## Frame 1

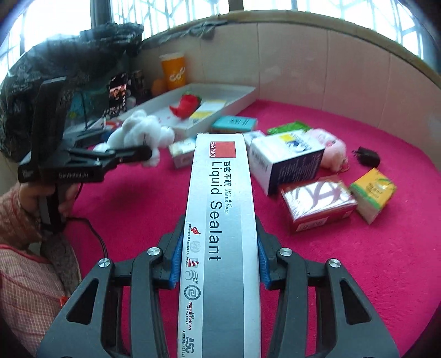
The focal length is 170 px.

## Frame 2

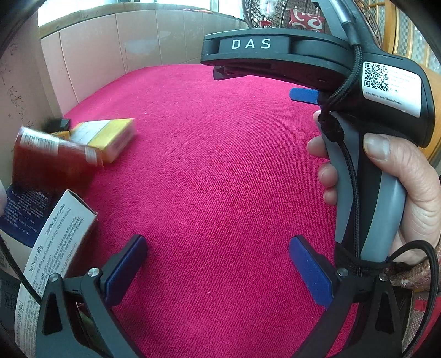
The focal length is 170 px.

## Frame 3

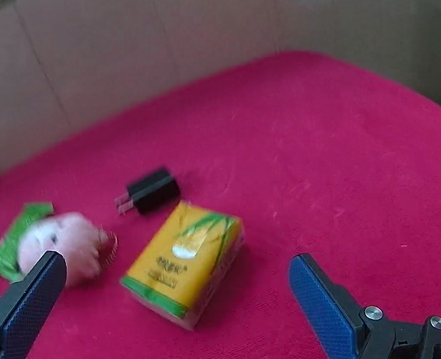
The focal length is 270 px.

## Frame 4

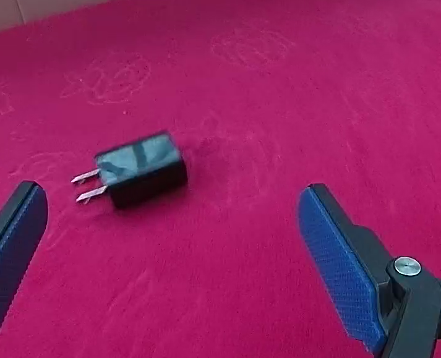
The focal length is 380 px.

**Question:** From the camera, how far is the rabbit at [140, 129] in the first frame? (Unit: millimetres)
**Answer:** 165

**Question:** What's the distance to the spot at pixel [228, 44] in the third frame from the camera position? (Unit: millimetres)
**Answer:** 430

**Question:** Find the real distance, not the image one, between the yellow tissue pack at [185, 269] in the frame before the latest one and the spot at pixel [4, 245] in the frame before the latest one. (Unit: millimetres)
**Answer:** 214

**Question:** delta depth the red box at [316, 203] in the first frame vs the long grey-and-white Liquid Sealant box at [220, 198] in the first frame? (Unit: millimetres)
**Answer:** 40

